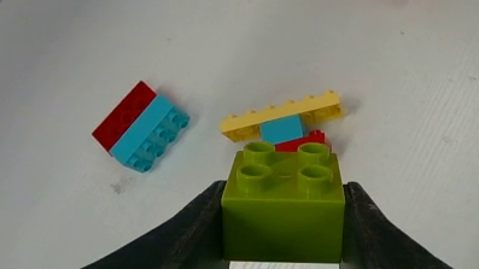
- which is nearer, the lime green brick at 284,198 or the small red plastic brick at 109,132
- the lime green brick
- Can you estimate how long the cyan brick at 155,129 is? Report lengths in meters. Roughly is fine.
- 0.06 meters
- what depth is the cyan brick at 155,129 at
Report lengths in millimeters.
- 381 millimeters
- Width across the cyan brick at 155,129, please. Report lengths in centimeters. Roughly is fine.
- 4 centimeters
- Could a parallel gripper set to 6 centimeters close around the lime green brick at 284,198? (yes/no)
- yes
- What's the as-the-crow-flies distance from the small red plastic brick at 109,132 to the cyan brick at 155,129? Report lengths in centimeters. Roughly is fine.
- 5 centimeters
